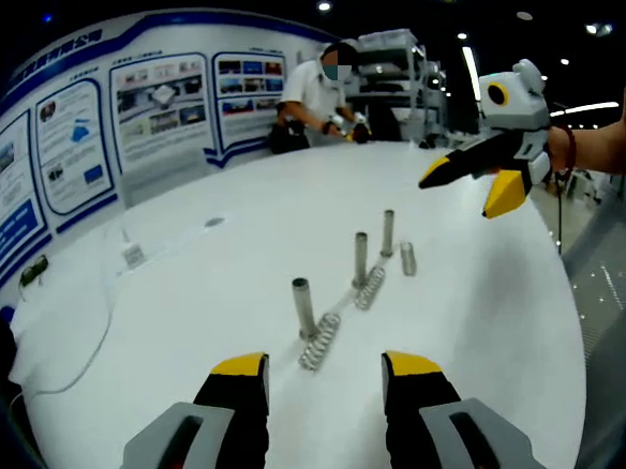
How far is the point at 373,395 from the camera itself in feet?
0.400

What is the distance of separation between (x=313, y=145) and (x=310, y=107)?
0.260 meters

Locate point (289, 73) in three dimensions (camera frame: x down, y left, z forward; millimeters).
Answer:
(-2036, 307, 2329)

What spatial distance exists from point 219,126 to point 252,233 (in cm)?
210.6

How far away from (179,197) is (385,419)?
2.604 feet

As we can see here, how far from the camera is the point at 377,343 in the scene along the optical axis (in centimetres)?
16.2

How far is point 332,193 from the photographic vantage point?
50.4cm

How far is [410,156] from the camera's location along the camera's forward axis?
3.120 feet

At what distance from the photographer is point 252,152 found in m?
2.353

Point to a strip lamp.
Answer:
[472,70]

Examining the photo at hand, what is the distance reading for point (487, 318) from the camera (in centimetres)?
15.8

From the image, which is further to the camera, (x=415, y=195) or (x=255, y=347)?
(x=415, y=195)

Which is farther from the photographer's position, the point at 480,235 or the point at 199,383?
the point at 480,235

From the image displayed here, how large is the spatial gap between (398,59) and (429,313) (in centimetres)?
292.9

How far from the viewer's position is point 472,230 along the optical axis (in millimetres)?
305

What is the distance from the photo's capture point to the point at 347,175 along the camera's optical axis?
2.117 feet

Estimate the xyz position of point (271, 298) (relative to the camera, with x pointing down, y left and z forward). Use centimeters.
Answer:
(6.4, 4.2, 22.2)

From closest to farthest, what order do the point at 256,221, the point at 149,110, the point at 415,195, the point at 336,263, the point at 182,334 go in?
the point at 182,334 → the point at 336,263 → the point at 256,221 → the point at 415,195 → the point at 149,110
